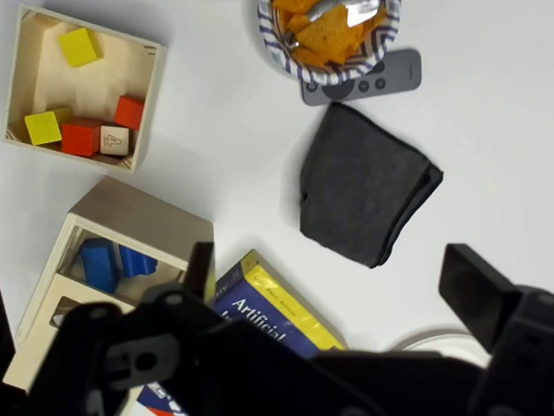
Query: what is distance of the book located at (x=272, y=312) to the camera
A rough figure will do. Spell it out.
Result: Fifty-three centimetres.
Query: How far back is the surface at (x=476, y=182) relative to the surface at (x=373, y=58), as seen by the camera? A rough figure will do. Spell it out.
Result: Ten centimetres.
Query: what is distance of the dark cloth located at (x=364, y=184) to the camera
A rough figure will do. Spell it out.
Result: Fifty-two centimetres.
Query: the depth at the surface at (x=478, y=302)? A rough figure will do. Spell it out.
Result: Fourteen centimetres.
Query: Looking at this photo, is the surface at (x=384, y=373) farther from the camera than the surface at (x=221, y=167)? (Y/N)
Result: N.
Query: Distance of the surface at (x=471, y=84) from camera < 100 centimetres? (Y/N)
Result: Y.
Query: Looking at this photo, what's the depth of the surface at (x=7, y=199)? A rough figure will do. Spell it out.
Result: Forty-eight centimetres.
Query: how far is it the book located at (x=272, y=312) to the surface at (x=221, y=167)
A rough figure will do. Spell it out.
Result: Nineteen centimetres.
